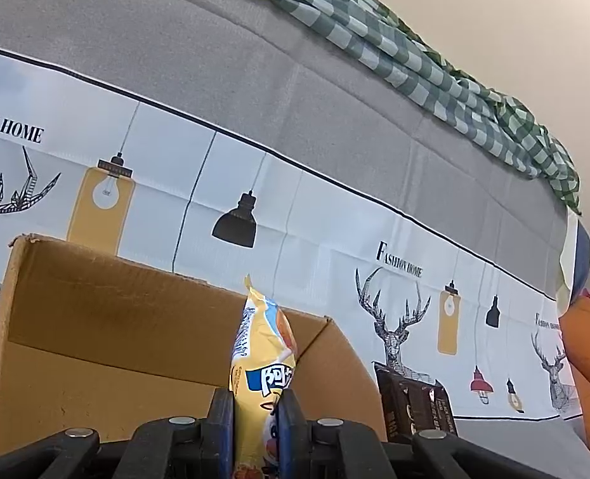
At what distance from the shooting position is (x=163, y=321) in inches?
14.12

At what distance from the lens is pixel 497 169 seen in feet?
2.937

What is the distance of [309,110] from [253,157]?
0.343ft

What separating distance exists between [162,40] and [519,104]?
0.841 meters

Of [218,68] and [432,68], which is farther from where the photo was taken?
[432,68]

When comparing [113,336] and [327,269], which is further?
[327,269]

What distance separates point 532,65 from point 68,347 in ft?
3.742

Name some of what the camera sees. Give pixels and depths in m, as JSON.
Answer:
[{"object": "yellow snack bag", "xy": [260, 370], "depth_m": 0.128}]

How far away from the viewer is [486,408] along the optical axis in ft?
2.592

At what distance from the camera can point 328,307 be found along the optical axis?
65.5 centimetres

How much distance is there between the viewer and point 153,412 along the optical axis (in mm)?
350

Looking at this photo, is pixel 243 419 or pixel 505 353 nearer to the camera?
pixel 243 419

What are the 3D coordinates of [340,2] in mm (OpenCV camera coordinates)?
(67, -325, 587)

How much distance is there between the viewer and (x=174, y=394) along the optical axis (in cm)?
38.3

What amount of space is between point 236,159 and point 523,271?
0.779 m

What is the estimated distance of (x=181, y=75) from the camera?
1.661ft

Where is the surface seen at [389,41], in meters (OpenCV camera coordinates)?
(0.139, -0.289, 0.635)

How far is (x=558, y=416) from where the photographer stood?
37.96 inches
